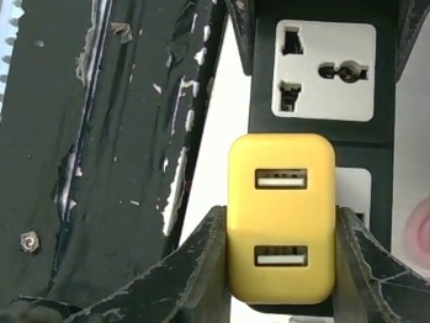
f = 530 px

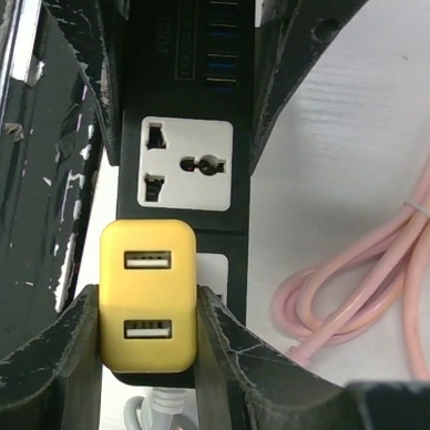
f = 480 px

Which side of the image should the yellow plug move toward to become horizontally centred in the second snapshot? right
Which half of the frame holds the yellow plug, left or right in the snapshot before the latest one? right
